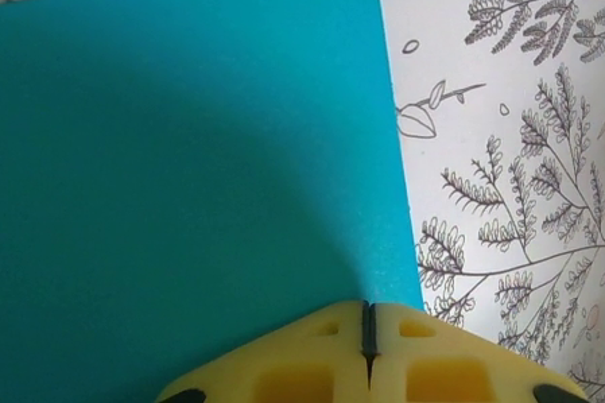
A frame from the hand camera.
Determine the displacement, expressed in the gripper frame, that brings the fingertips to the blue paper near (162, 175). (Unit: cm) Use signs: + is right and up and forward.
-3, +4, -1
